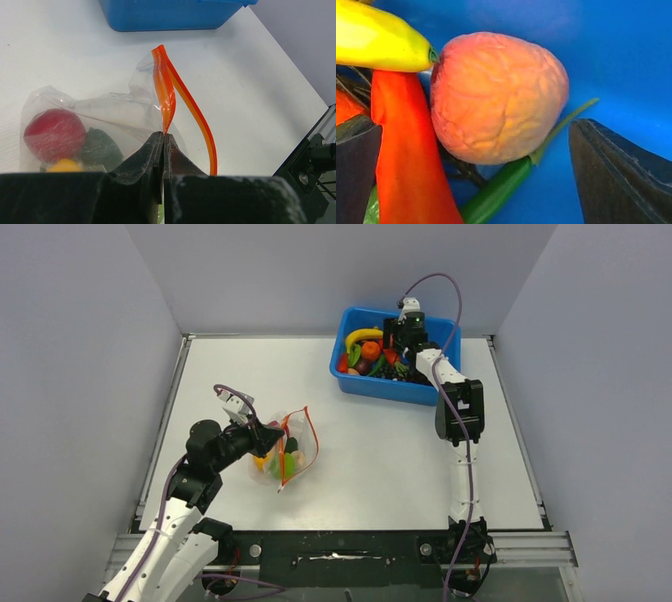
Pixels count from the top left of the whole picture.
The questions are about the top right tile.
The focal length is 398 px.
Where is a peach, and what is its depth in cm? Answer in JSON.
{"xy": [498, 98], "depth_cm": 16.3}
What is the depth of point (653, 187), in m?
0.081
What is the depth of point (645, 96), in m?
0.209
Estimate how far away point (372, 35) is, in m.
0.163
